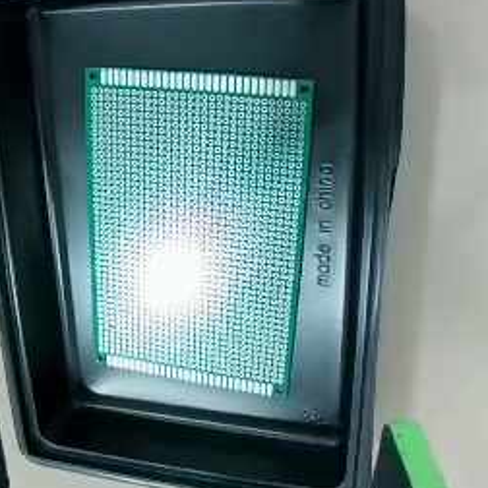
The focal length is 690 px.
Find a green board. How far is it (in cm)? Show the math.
Pixel: (200, 155)
Edges: (91, 226), (302, 238)
Size in the image = √((302 - 91)² + (238 - 226)²) = 211 px
True size ≈ 7.8 cm
Depth = focal length × true size / size in the image = 690 × 7.8 / 211 = 25.5 cm
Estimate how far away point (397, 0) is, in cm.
17.4
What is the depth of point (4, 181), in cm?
23.4
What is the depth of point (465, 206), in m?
0.216
